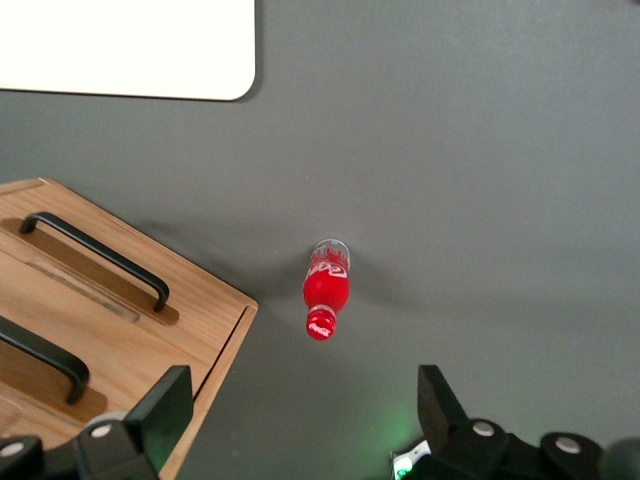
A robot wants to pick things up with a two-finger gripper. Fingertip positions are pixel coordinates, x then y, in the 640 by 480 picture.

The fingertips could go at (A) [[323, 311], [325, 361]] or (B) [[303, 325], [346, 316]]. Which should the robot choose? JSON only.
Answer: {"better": "B", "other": "finger_hits_object"}

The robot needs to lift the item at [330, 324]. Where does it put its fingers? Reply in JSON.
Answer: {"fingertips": [[297, 310], [347, 315]]}

